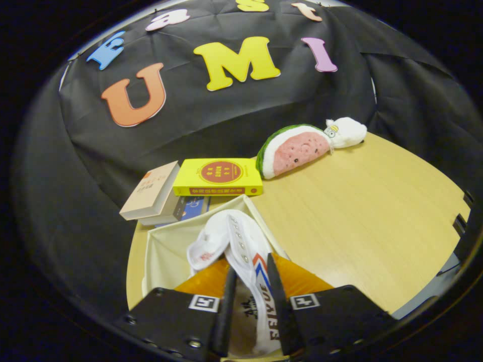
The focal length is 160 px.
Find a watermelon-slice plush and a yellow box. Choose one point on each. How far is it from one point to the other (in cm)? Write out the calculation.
Watermelon-slice plush: pixel (298, 144), depth ≈ 48.2 cm
Yellow box: pixel (211, 176), depth ≈ 46.6 cm
Difference in the image plane ≈ 29.0 cm
Depth difference = 48.2 − 46.6 = 1.6 cm
Straight-line distance = √(difference in the image plane² + depth difference²) = √(29.0² + 1.6²) = 29.0 cm
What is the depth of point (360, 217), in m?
0.319
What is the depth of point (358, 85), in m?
0.685
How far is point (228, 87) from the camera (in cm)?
57.1
